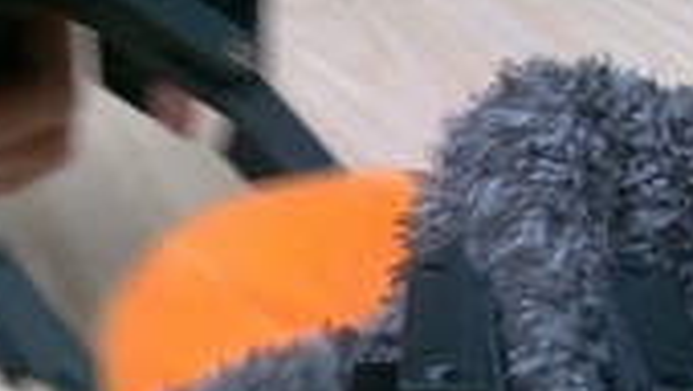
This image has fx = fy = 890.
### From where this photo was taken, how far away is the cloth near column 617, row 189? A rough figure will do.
10 centimeters from the camera.

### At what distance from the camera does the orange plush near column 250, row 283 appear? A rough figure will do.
That's 14 centimeters.

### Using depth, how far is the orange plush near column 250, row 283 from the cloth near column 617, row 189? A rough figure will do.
Around 6 centimeters, point to point.

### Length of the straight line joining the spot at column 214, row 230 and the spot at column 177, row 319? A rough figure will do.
They're about 2 centimeters apart.

